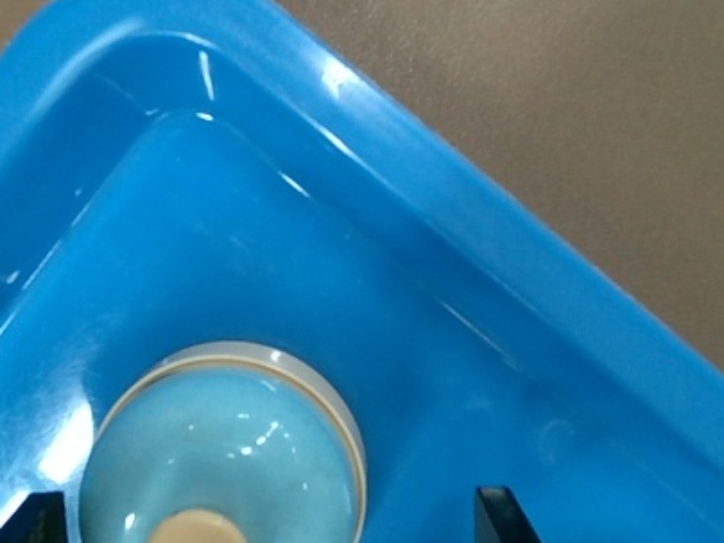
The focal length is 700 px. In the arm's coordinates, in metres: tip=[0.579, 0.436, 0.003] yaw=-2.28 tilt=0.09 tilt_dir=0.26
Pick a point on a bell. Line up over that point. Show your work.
Bell: at (221, 509)
Where the gripper would land: (269, 502)
Error right in the picture ~ -0.006 m
Error up in the picture ~ 0.012 m
Picture right, in the arm's axes = (cos(yaw), sin(yaw)) = (cos(-2.28), sin(-2.28)) = (-0.651, -0.759)
Picture up, in the arm's axes = (-sin(yaw), cos(yaw)) = (0.759, -0.651)
Move = error right * picture right + error up * picture up = -0.006 * (-0.651, -0.759) + 0.012 * (0.759, -0.651) = (0.013, -0.003) m
Goal = tip + move = (0.579, 0.436) + (0.013, -0.003) = (0.592, 0.433) m
Length of the move = sqrt(0.013**2 + (-0.003)**2) = 0.013 m
Lined up before moving (within 0.02 m)? 0.013 < 0.02, so yes
